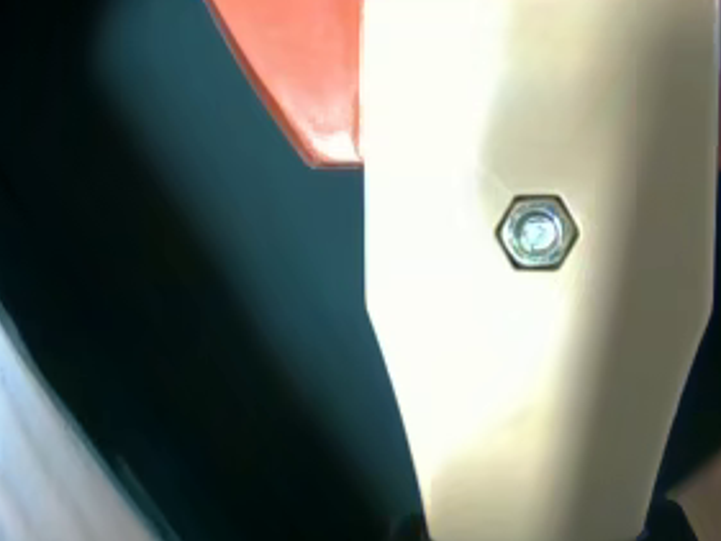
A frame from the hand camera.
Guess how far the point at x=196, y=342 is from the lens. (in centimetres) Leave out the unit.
25.0
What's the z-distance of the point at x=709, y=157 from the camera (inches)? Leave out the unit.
2.6
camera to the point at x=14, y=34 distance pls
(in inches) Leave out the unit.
9.6
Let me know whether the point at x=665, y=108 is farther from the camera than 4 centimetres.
yes
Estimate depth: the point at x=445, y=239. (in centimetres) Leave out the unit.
7.0
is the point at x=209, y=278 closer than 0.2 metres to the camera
no
